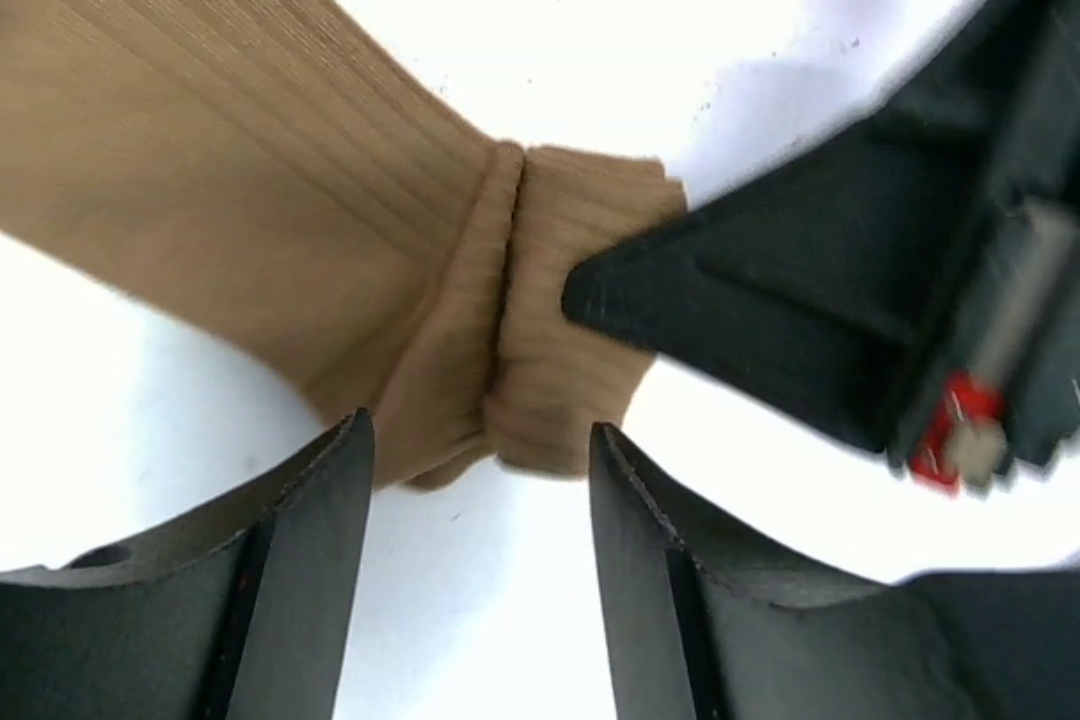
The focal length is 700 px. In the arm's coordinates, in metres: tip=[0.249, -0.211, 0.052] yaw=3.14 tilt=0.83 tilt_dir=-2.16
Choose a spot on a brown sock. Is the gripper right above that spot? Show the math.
Brown sock: pixel (169, 114)
Spot straight below the gripper: (424, 399)
Gap right in the picture ≈ -0.052 m
Gap up in the picture ≈ 0.065 m
Picture right, in the arm's axes = (cos(yaw), sin(yaw)) = (cos(3.14), sin(3.14)) = (-1.000, 0.002)
Picture up, in the arm's axes = (-sin(yaw), cos(yaw)) = (-0.002, -1.000)
Move = gap right * picture right + gap up * picture up = -0.052 * (-1.000, 0.002) + 0.065 * (-0.002, -1.000) = (0.052, -0.065) m
Target = tip + move = (0.249, -0.211) + (0.052, -0.065) = (0.301, -0.276) m
Distance to move = sqrt(0.052^2 + (-0.065)^2) = 0.083 m
Lined up (within 0.02 m)? 0.083 >= 0.02, so no
